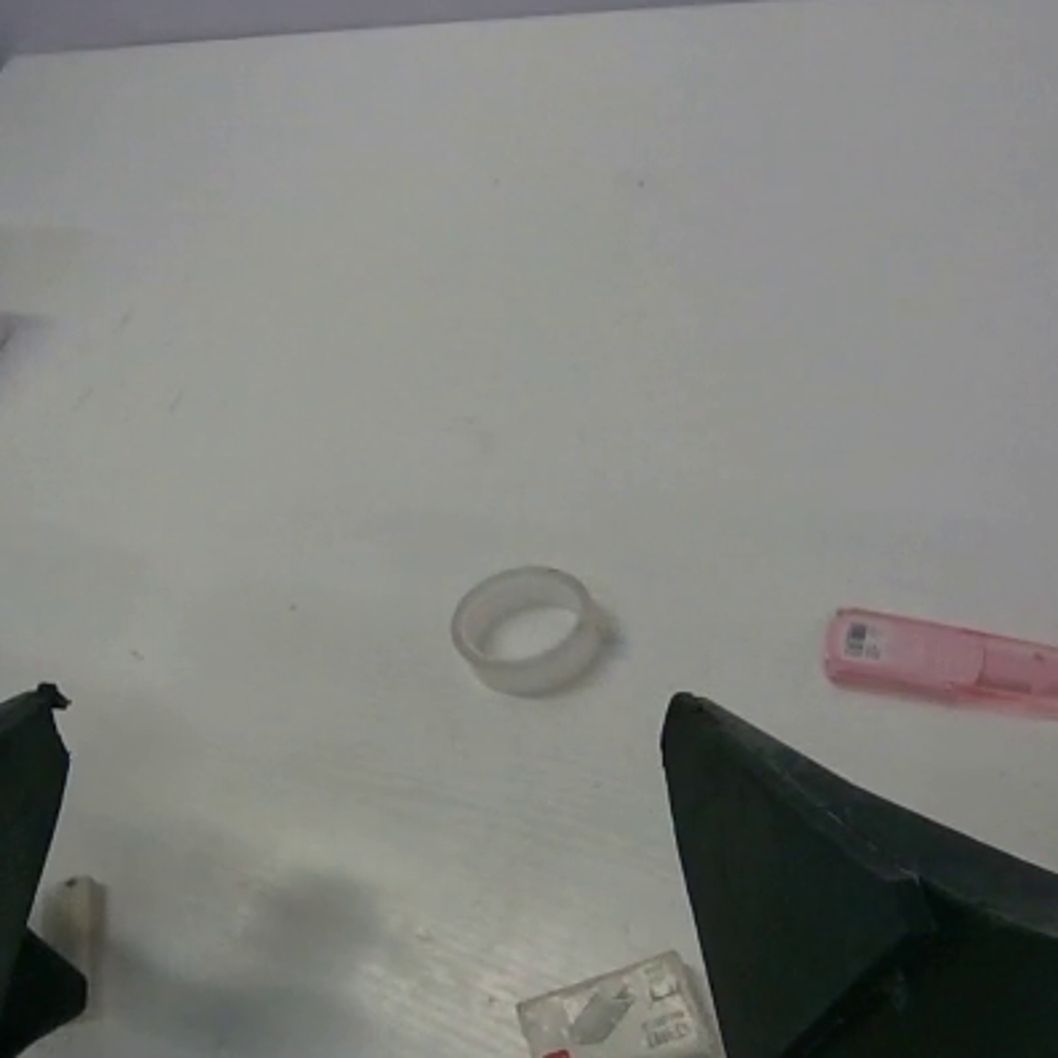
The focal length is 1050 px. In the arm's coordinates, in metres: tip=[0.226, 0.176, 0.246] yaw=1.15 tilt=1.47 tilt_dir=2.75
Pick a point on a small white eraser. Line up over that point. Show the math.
Small white eraser: at (610, 1029)
Where the gripper would land: (636, 1026)
Gap right in the picture ≈ -0.009 m
Gap up in the picture ≈ -0.001 m
Picture right, in the arm's axes = (cos(yaw), sin(yaw)) = (cos(1.15), sin(1.15)) = (0.408, 0.913)
Picture up, in the arm's axes = (-sin(yaw), cos(yaw)) = (-0.913, 0.408)
Move = gap right · picture right + gap up · picture up = -0.009 · (0.408, 0.913) + (-0.001) · (-0.913, 0.408) = (-0.003, -0.009) m
Goal = tip + move = (0.226, 0.176) + (-0.003, -0.009) = (0.223, 0.167) m
Distance to move = √((-0.003)² + (-0.009)²) = 0.009 m
Lined up already (within 0.02 m)? 0.009 < 0.02, so yes
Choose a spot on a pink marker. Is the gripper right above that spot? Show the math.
Pink marker: at (877, 650)
Where the gripper would land: (636, 1026)
Gap right in the picture ≈ 0.095 m
Gap up in the picture ≈ 0.111 m
Picture right, in the arm's axes = (cos(yaw), sin(yaw)) = (cos(1.15), sin(1.15)) = (0.408, 0.913)
Picture up, in the arm's axes = (-sin(yaw), cos(yaw)) = (-0.913, 0.408)
Move = gap right · picture right + gap up · picture up = 0.095 · (0.408, 0.913) + 0.111 · (-0.913, 0.408) = (-0.063, 0.132) m
Goal = tip + move = (0.226, 0.176) + (-0.063, 0.132) = (0.163, 0.308) m
Distance to move = √((-0.063)² + 0.132²) = 0.146 m
Lined up (within 0.02 m)? 0.146 ≥ 0.02, so no
